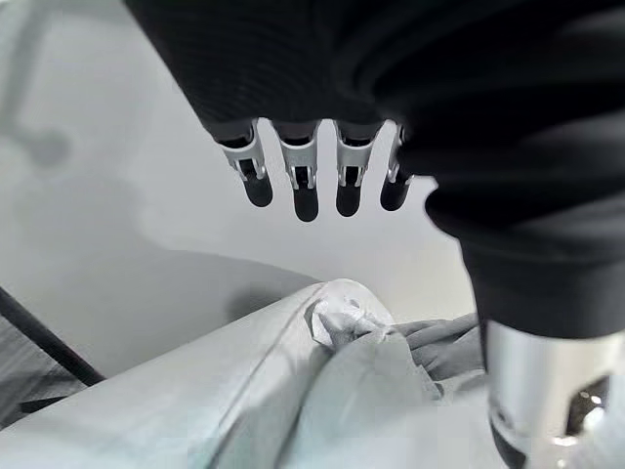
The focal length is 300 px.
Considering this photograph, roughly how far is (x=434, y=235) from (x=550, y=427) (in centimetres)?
45.2

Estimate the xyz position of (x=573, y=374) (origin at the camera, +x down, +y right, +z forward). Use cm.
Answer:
(2.8, 5.8, 7.0)

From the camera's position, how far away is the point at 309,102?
0.08 meters

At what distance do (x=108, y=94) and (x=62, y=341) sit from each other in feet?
1.65

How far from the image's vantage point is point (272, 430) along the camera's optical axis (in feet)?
0.83

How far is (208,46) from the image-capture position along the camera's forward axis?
2.51 inches

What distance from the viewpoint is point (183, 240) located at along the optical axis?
51.3 centimetres

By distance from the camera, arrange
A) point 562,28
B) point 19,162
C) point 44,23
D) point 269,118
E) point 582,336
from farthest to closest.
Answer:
point 19,162 → point 44,23 → point 269,118 → point 582,336 → point 562,28

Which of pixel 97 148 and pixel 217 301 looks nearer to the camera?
pixel 97 148

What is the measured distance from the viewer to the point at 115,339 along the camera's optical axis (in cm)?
61.1

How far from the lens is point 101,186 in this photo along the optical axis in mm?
471

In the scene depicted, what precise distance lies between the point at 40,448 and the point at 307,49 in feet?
0.90

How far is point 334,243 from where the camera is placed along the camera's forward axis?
0.51 m

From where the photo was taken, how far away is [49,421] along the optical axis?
0.21 m

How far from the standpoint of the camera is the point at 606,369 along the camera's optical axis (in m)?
0.07

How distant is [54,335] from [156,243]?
32.9 cm

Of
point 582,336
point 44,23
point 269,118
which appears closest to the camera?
point 582,336

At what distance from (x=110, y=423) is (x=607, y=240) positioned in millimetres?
276

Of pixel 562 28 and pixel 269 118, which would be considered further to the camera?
pixel 269 118

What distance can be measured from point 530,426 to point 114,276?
2.048 ft

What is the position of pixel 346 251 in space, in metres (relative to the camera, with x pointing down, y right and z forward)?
(-0.001, 0.046, 0.519)

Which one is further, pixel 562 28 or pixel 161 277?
pixel 161 277

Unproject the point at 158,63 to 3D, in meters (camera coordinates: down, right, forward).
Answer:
(-0.244, -0.209, 0.399)
